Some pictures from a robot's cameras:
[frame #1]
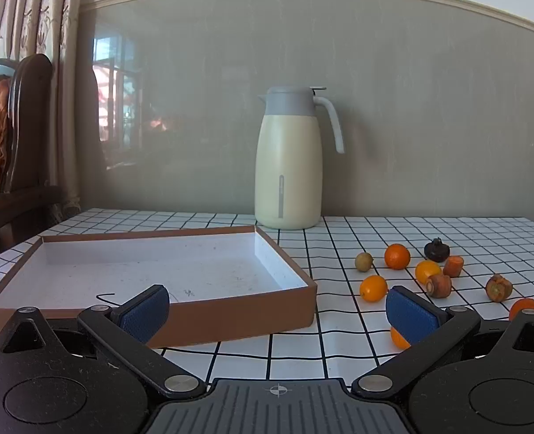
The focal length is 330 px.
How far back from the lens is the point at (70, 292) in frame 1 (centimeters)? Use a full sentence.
Relative to the camera, the point at (70, 292) in frame 1 sits at a depth of 35.7 centimeters.

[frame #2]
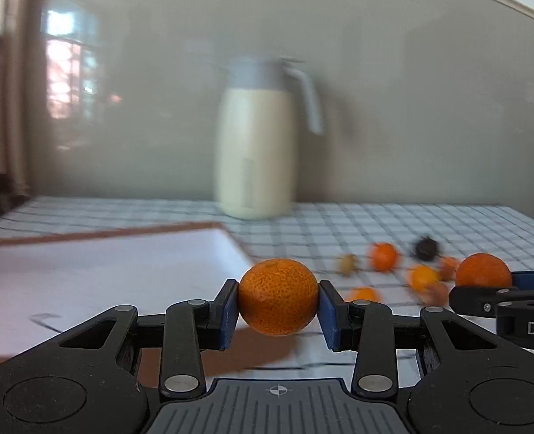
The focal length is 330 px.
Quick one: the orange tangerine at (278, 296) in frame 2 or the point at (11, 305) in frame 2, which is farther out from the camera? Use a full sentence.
Comparing how far the point at (11, 305) in frame 2 and the orange tangerine at (278, 296) in frame 2 are from the camera, the farther is the point at (11, 305) in frame 2.

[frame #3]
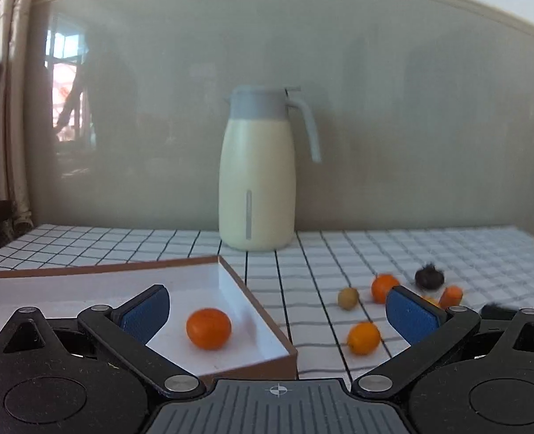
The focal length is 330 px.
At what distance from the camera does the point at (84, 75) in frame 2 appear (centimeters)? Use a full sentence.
Judging by eye, the point at (84, 75) in frame 2 is 60.1 centimeters from the camera.

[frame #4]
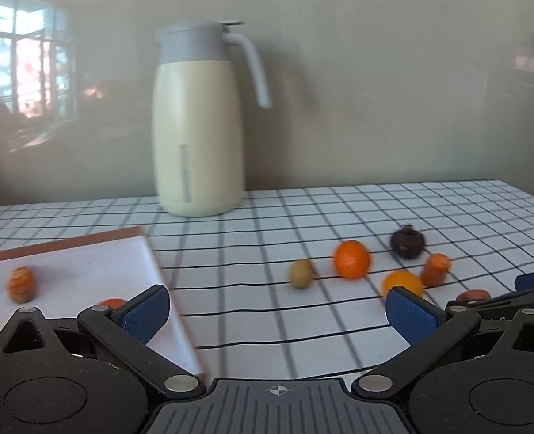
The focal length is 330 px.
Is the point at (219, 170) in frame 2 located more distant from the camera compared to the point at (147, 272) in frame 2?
Yes

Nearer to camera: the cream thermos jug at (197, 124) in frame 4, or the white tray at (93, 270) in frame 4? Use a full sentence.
Between the cream thermos jug at (197, 124) in frame 4 and the white tray at (93, 270) in frame 4, the lens is nearest to the white tray.

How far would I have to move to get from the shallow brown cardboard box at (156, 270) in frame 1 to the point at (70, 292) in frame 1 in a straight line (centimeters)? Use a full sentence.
The segment joining the shallow brown cardboard box at (156, 270) in frame 1 and the point at (70, 292) in frame 1 has a length of 12.4 centimeters.

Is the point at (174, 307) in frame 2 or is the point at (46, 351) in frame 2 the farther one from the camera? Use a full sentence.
Of the point at (174, 307) in frame 2 and the point at (46, 351) in frame 2, the more remote from the camera is the point at (174, 307) in frame 2.

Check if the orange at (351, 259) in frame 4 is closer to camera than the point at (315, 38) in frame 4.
Yes

